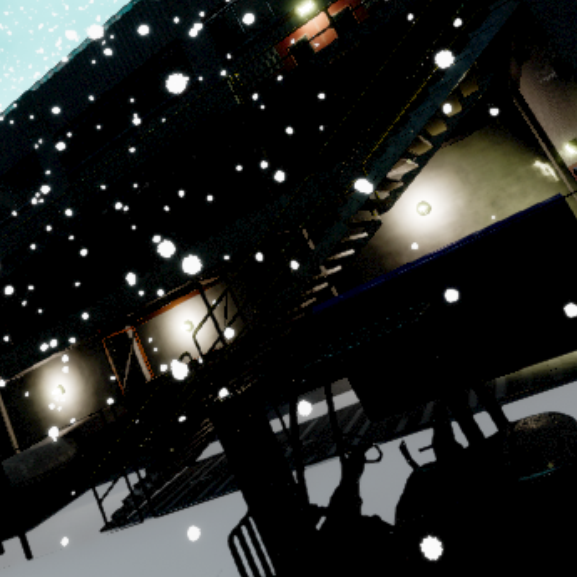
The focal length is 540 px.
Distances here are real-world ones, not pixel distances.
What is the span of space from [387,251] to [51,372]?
14777 mm

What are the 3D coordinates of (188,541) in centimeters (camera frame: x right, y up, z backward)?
(-149, -350, -825)

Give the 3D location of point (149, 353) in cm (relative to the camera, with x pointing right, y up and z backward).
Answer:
(-528, -227, -2030)

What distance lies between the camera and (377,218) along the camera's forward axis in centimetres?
1118

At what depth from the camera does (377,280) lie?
8595 millimetres

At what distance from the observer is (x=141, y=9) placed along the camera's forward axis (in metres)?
18.2

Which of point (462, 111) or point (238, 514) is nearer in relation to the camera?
point (238, 514)

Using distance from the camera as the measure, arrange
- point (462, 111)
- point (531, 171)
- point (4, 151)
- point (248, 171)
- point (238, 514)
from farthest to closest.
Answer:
point (4, 151), point (248, 171), point (531, 171), point (462, 111), point (238, 514)

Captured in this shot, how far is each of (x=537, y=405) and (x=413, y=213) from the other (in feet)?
31.7

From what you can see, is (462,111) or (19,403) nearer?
(462,111)

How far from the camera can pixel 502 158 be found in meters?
15.0

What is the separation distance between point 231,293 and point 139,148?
6517mm

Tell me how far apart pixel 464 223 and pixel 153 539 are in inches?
447

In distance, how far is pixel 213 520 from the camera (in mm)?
8622

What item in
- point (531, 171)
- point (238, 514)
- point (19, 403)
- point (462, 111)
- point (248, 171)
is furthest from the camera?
point (19, 403)

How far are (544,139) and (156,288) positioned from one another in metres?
12.5

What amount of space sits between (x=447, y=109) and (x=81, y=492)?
16598mm

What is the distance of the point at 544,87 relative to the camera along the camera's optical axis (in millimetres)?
10917

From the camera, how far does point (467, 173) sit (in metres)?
15.4

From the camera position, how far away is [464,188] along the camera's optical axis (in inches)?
611

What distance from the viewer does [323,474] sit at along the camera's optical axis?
841 centimetres

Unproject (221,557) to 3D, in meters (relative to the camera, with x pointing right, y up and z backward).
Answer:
(-0.87, -3.18, -7.12)
